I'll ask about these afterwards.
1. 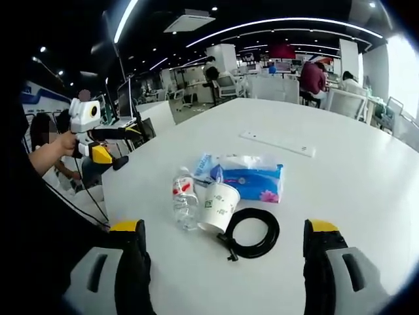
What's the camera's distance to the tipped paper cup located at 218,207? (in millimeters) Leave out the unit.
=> 241
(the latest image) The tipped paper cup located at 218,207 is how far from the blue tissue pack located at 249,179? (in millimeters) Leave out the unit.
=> 91
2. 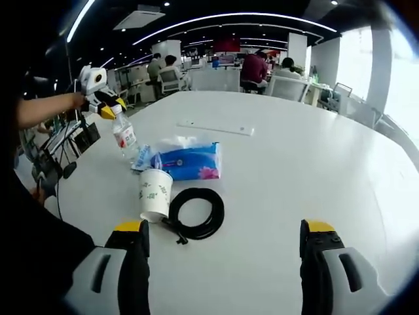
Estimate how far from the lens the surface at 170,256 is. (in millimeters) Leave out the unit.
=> 186
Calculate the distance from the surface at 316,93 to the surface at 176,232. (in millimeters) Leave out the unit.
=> 3440
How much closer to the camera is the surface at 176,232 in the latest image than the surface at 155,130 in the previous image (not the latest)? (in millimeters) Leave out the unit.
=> 1903
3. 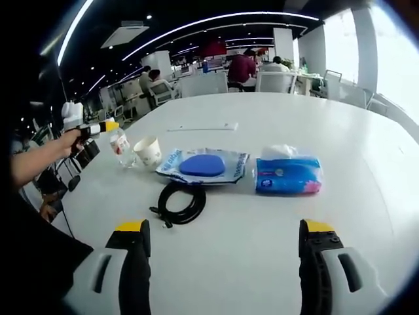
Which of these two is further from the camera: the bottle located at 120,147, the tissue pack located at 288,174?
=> bottle
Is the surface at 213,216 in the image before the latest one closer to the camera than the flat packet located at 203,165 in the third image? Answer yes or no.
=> yes
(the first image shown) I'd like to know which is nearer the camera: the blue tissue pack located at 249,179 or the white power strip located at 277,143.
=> blue tissue pack
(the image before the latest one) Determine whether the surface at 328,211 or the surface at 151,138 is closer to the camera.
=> surface at 328,211
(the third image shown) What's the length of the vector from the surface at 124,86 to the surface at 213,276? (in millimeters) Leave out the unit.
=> 5736
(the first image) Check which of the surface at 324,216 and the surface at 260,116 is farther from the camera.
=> surface at 260,116
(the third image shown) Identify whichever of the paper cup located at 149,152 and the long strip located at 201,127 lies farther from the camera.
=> long strip
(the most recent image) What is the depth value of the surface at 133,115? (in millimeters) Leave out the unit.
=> 3703
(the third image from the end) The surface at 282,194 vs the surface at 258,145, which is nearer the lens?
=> surface at 282,194
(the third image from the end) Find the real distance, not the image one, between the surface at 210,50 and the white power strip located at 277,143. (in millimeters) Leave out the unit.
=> 5106
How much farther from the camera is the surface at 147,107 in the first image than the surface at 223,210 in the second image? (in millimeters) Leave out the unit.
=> 1885
